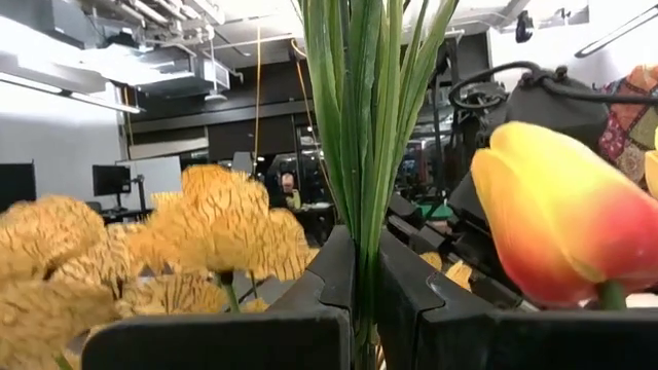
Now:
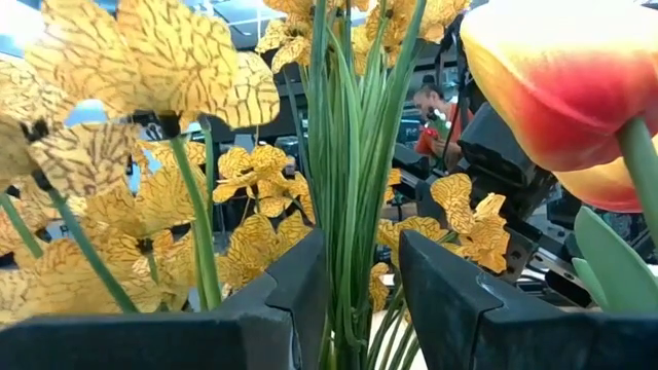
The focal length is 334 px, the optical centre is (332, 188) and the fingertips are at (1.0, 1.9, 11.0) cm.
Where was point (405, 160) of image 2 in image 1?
[401, 212]
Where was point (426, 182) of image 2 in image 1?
[420, 234]
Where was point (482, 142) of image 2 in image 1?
[467, 208]
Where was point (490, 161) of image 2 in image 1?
[479, 220]
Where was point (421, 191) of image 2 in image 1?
[415, 242]
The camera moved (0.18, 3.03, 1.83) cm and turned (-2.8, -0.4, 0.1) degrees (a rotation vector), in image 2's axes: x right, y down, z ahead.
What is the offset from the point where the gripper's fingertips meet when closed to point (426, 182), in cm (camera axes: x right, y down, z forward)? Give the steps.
Match in image 1: (420, 234)
Lens distortion: small
With the camera's turn undone = (420, 234) rotated by (2.8, 0.4, -0.1) degrees = (422, 217)
Parallax in y = 217 - 182 = 35 px
Pixels from centre = 217 - 188 = 29 px
Depth = (focal length * move down - pixels from centre * move ahead) / parallax = (334 * 3.03 - 29 * 1.83) / 35 = (1012.02 - 53.07) / 35 = 958.95 / 35 = 27.4 cm
Right of the camera = (x - centre x) * depth / focal length = (426 - 332) * 27.4 / 334 = 7.7 cm
Down from the camera = (y - centre y) * depth / focal length = (182 - 188) * 27.4 / 334 = -0.5 cm
From the fingertips = (right, down, depth) - fingertips = (7.7, -0.5, 27.4) - (1.0, 1.9, 11.0) = (6.7, -2.4, 16.4) cm
Between the fingers? no
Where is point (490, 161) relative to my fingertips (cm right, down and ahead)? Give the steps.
Match in image 1: (479, 220)
Lens distortion: small
With the camera's turn undone = (479, 220) rotated by (2.8, 0.4, -0.1) degrees = (481, 203)
Parallax in y = 203 - 161 = 42 px
Pixels from centre = 203 - 188 = 15 px
Depth = (focal length * move down - pixels from centre * move ahead) / parallax = (334 * 3.03 - 15 * 1.83) / 42 = (1012.02 - 27.45) / 42 = 984.57 / 42 = 23.4 cm
Right of the camera = (x - centre x) * depth / focal length = (490 - 332) * 23.4 / 334 = 11.1 cm
Down from the camera = (y - centre y) * depth / focal length = (161 - 188) * 23.4 / 334 = -1.9 cm
From the fingertips = (right, down, depth) - fingertips = (11.1, -1.9, 23.4) - (1.0, 1.9, 11.0) = (10.1, -3.8, 12.4) cm
Between the fingers? no
